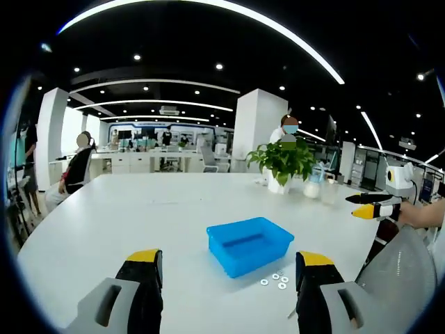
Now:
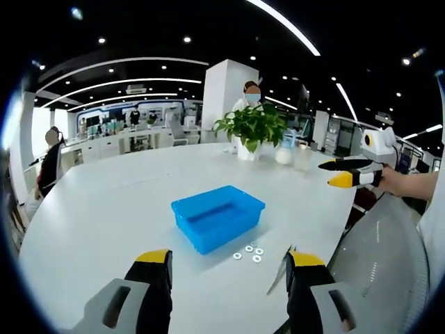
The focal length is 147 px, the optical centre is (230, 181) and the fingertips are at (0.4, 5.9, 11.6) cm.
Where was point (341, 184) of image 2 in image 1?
[363, 215]
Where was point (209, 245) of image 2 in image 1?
[239, 270]
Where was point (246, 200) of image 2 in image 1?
[276, 232]
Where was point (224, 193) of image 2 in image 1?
[256, 224]
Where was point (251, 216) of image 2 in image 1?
[280, 246]
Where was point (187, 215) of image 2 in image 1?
[221, 241]
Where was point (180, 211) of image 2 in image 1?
[215, 236]
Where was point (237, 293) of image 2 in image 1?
[261, 315]
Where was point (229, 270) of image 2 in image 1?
[256, 294]
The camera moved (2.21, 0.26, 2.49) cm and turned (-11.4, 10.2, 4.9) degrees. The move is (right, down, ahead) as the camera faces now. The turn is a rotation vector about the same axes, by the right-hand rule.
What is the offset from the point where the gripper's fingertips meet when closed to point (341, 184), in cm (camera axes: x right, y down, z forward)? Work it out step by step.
Same point in image 1: (363, 215)
Lens distortion: too large to triangulate
Estimated depth: about 21.3 cm
Right of the camera: about 20.2 cm
Down from the camera: about 0.5 cm
From the fingertips = (right, down, depth) - fingertips = (20.2, 0.5, 21.3) - (0.4, 5.9, 11.6) = (19.8, -5.4, 9.7) cm
Between the fingers? no
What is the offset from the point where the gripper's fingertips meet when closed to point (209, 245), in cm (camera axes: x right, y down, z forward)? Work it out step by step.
Same point in image 1: (239, 270)
Lens distortion: too large to triangulate
Estimated depth: about 23.4 cm
Right of the camera: about -3.6 cm
Down from the camera: about 11.0 cm
From the fingertips = (right, down, depth) - fingertips = (-3.6, 11.0, 23.4) - (0.4, 5.9, 11.6) = (-4.0, 5.1, 11.8) cm
Between the fingers? no
